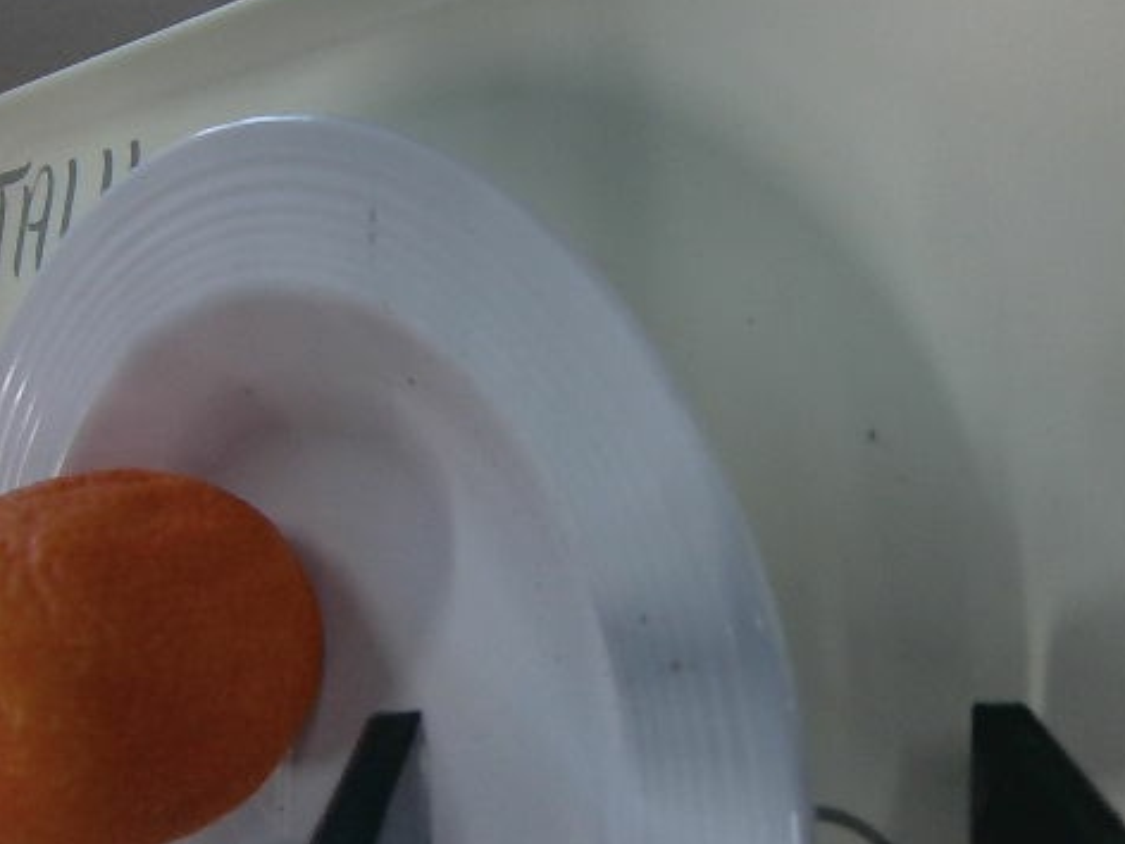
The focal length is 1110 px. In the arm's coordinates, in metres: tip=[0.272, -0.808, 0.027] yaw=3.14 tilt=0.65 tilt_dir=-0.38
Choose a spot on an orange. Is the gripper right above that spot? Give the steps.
Orange: at (96, 652)
Going straight down, the gripper lands at: (694, 752)
Error right in the image ≈ -0.091 m
Error up in the image ≈ 0.013 m
Image right, in the arm's axes = (cos(yaw), sin(yaw)) = (cos(3.14), sin(3.14)) = (-1.000, 0.002)
Image up, in the arm's axes = (-sin(yaw), cos(yaw)) = (-0.002, -1.000)
Move = error right * image right + error up * image up = -0.091 * (-1.000, 0.002) + 0.013 * (-0.002, -1.000) = (0.091, -0.013) m
Goal = tip + move = (0.272, -0.808) + (0.091, -0.013) = (0.363, -0.821) m
Distance to move = sqrt(0.091^2 + (-0.013)^2) = 0.092 m
Lined up (within 0.02 m)? 0.092 >= 0.02, so no
